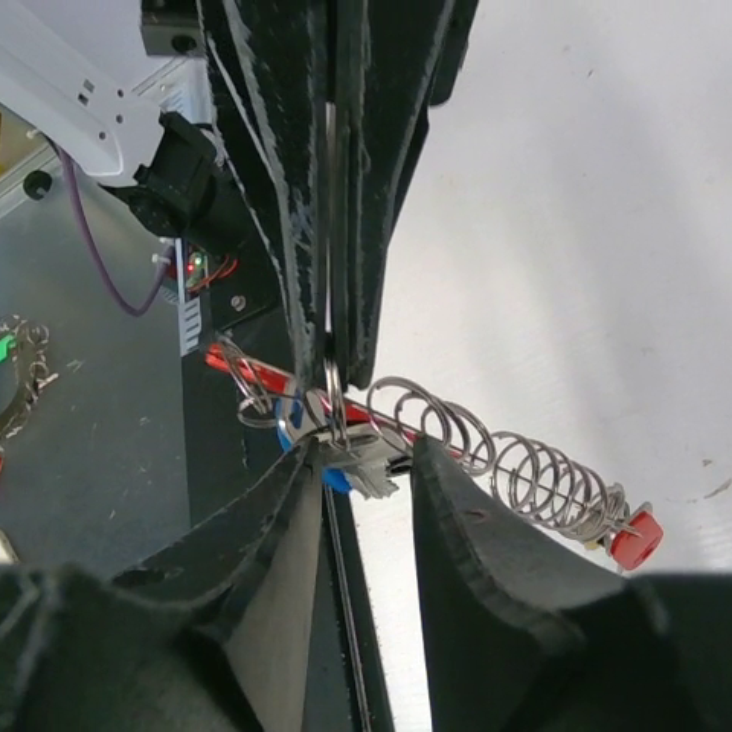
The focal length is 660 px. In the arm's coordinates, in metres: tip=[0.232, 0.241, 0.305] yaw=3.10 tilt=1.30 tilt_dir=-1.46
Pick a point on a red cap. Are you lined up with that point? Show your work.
Red cap: pixel (633, 548)
Where the gripper would land, going straight down: (382, 458)
Gap right in the image ≈ 0.015 m
Gap up in the image ≈ 0.005 m, after correcting for the viewing angle (in raw pixels, the point is below the landing spot)
Image right, in the arm's axes = (cos(yaw), sin(yaw)) = (cos(3.10), sin(3.10)) = (-0.999, 0.042)
Image up, in the arm's axes = (-sin(yaw), cos(yaw)) = (-0.042, -0.999)
Move = gap right · image right + gap up · image up = 0.015 · (-0.999, 0.042) + 0.005 · (-0.042, -0.999) = (-0.015, -0.004) m
Target = tip + move = (0.232, 0.241) + (-0.015, -0.004) = (0.217, 0.237) m
Length of the move = √((-0.015)² + (-0.004)²) = 0.016 m
Lined up (within 0.02 m)? 0.016 < 0.02, so yes
